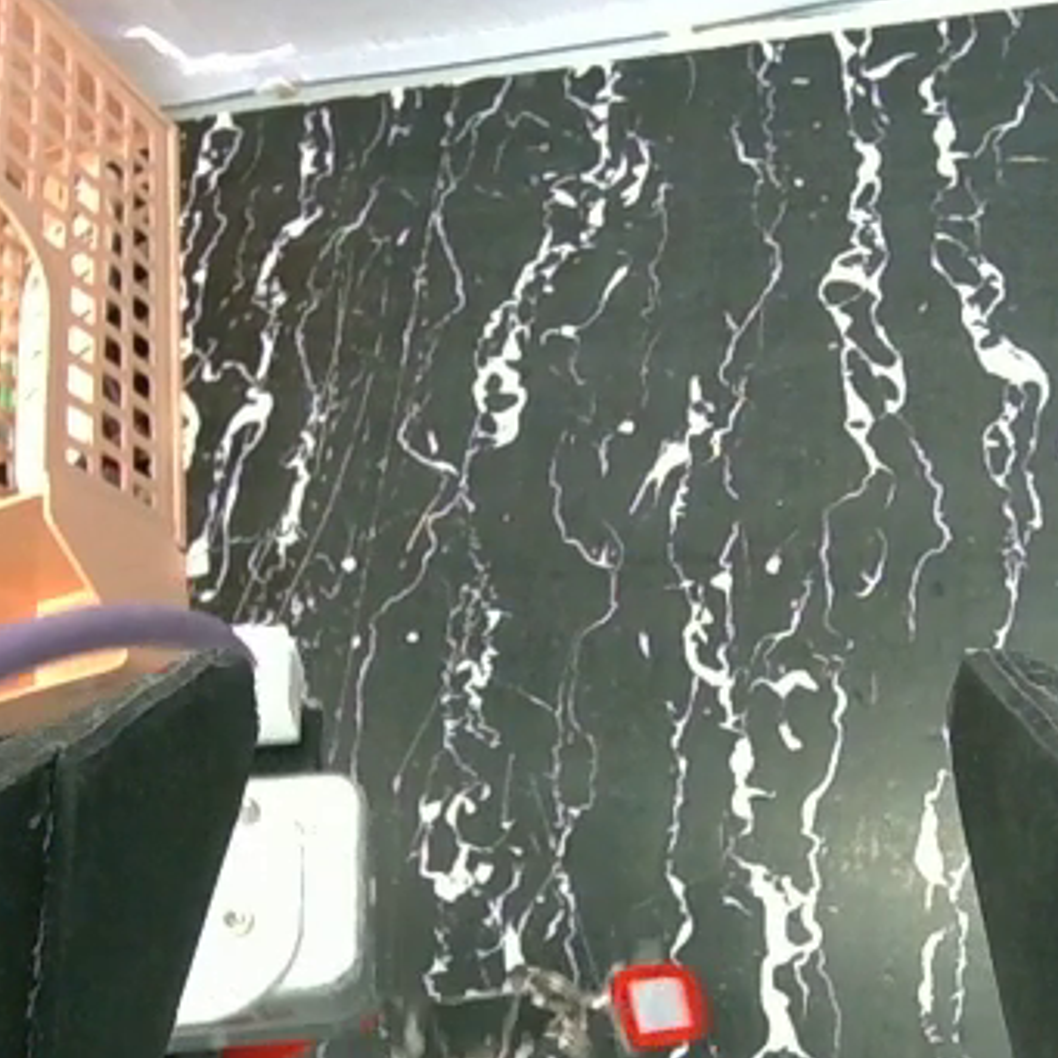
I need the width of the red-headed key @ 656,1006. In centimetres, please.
Approximately 3.5cm.
